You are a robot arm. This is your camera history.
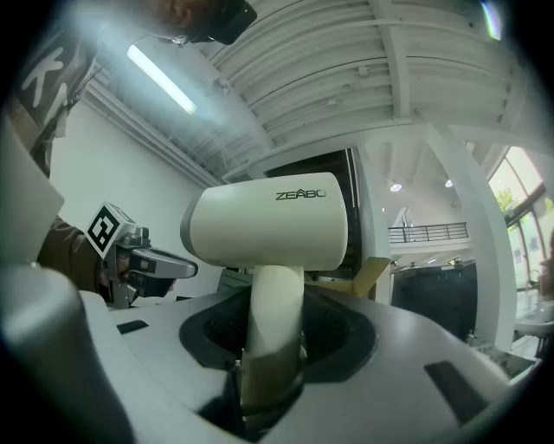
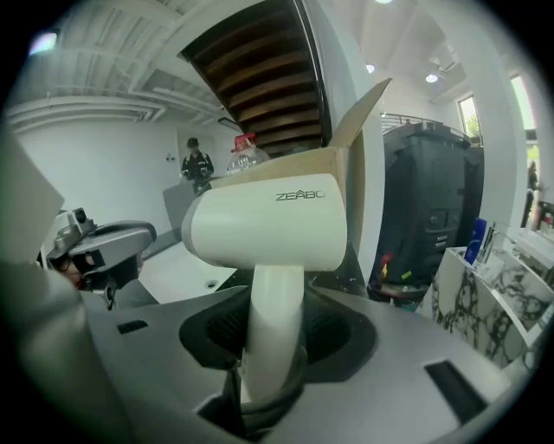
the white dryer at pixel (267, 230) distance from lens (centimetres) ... 8
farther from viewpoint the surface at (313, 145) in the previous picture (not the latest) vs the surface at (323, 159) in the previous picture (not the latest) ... surface at (323, 159) in the previous picture (not the latest)
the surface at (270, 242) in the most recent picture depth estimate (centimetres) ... 8
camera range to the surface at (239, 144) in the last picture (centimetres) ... 62
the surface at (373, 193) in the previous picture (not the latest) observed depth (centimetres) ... 100
